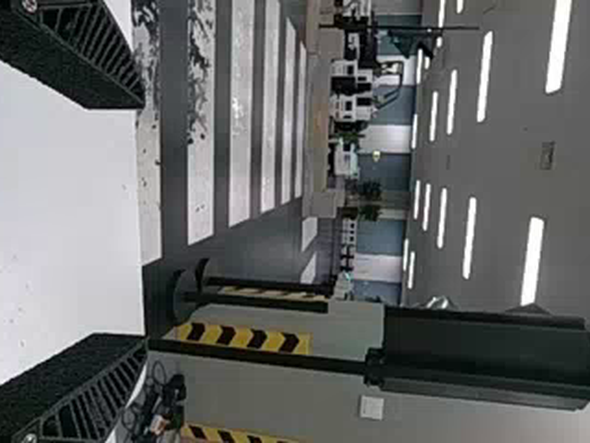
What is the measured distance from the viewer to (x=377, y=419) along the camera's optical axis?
223.2cm

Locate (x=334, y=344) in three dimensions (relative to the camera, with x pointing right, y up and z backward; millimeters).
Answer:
(226, -699, -2280)

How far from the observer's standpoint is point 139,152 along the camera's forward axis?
189.5cm

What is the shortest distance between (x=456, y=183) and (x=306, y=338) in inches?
232.15

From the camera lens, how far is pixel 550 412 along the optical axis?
2067mm

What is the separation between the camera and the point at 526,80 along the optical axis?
13.934ft

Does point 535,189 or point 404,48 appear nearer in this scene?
point 535,189

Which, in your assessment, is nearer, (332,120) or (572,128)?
(572,128)

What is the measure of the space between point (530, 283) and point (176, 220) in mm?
3346

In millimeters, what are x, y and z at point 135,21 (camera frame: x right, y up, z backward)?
(-715, 898, -1784)

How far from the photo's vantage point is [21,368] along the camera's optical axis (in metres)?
0.404

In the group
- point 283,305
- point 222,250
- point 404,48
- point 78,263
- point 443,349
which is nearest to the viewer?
point 78,263

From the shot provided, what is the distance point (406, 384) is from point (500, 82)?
4.843 m

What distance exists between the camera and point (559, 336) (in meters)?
1.409

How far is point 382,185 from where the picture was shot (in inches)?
473.92

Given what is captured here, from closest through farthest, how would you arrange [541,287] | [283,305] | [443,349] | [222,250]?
[443,349]
[283,305]
[222,250]
[541,287]

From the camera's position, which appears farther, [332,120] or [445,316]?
[332,120]

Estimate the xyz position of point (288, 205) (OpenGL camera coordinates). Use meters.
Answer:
(-0.087, 0.214, -5.484)

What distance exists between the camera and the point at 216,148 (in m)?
2.847

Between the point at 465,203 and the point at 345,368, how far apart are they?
5.717m

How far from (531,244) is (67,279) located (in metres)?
4.199

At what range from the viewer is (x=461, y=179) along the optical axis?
6857 mm

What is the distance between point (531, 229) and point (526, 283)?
526 mm
